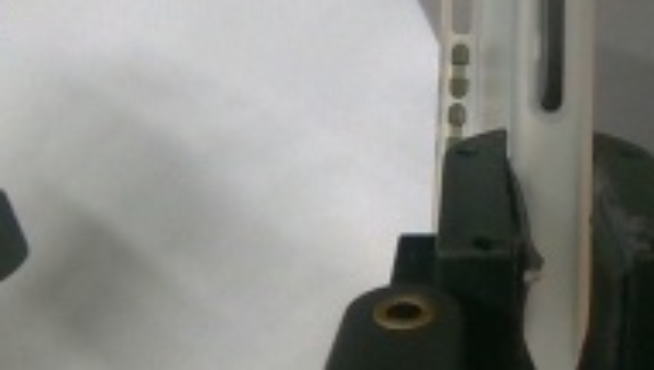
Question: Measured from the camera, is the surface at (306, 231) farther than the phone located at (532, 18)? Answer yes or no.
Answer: yes

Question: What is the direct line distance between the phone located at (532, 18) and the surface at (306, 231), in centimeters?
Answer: 21.0 cm

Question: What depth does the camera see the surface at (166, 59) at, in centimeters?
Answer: 37.4 cm

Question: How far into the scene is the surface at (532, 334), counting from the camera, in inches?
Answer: 3.3 in

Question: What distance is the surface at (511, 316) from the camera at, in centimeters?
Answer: 7.5 cm

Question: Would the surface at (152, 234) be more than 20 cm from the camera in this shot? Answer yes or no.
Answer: yes

